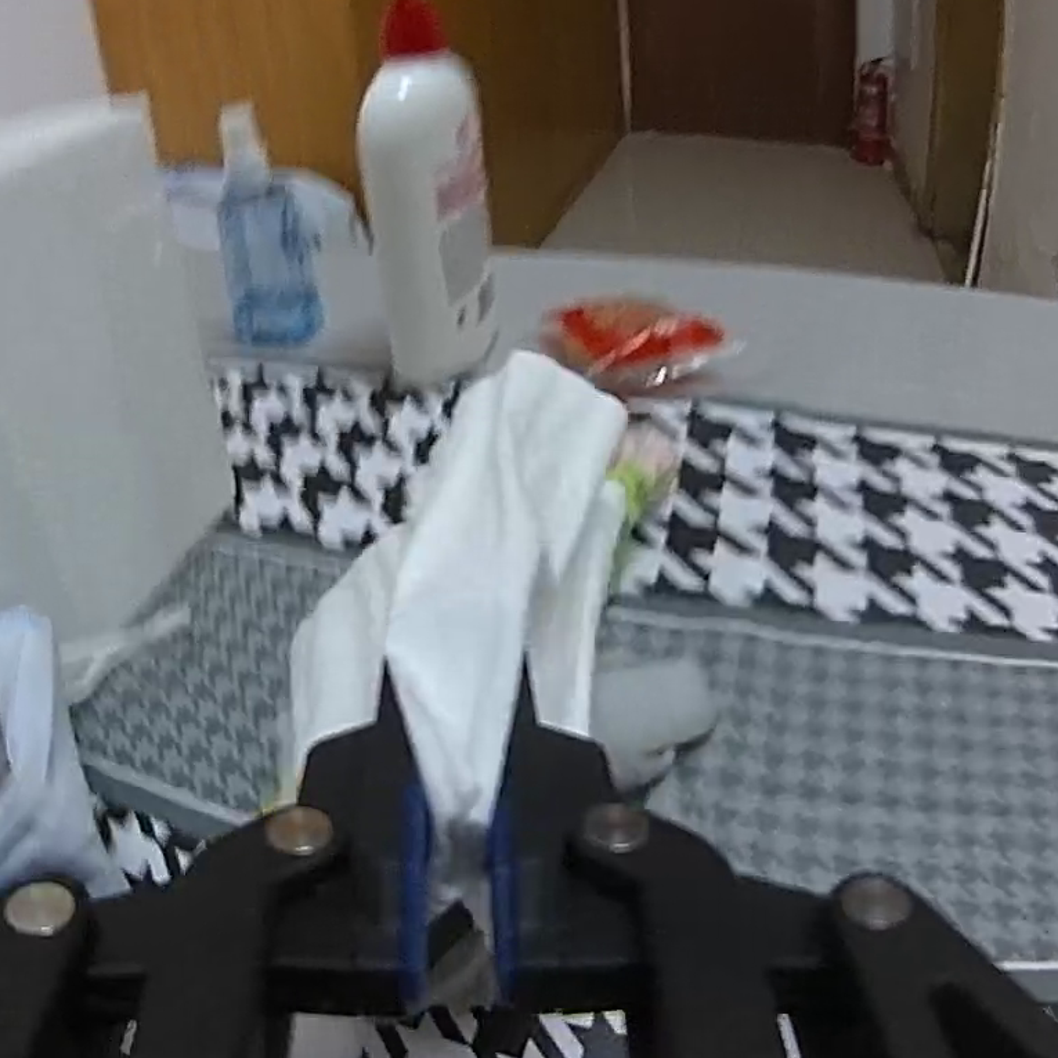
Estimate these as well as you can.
Question: Which vertical edge of the frame is the closest one to the small blue bottle at column 262, row 224, left or right?
Answer: Left.

Question: Imagine wiping the image blank with a sideways stroke beginning at the left border. Does the small blue bottle at column 262, row 224 vanish ahead of the centre point?
Answer: Yes.

